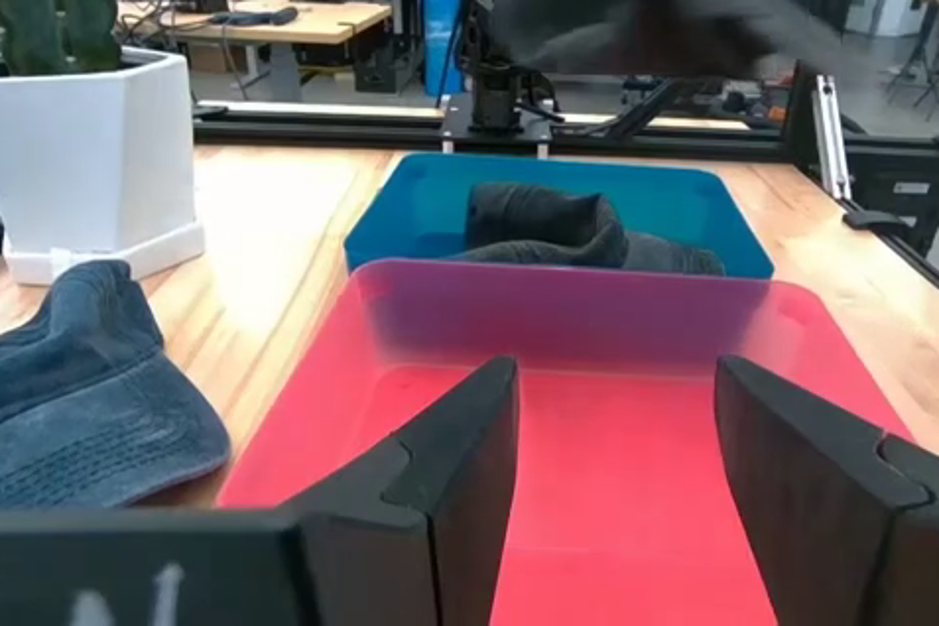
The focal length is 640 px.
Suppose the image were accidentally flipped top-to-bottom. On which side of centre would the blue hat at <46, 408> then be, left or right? Left.
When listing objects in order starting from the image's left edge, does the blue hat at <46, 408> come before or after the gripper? Before.
